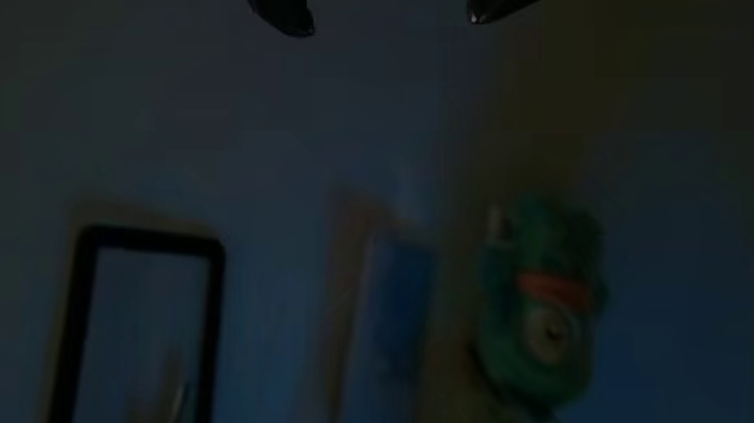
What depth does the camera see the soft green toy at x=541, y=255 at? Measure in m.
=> ~0.305 meters.
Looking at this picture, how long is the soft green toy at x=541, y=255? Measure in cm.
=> ~10.2 centimeters.
